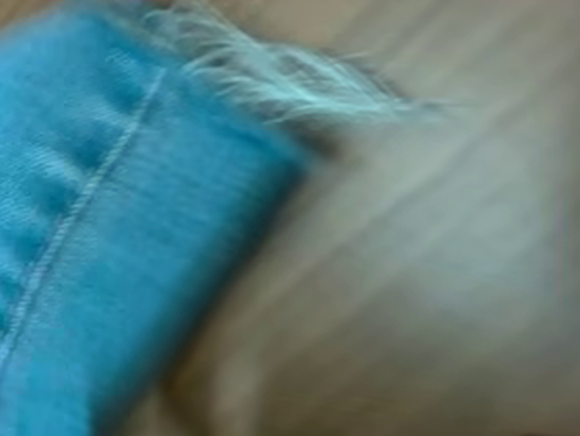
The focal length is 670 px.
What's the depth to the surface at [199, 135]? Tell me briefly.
11.4 centimeters from the camera.
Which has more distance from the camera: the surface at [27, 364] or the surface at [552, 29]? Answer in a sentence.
The more distant is the surface at [27, 364].
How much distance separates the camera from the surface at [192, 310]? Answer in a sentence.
It's 11.8 centimeters away.
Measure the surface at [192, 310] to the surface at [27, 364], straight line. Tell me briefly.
Looks like 3.9 centimeters.
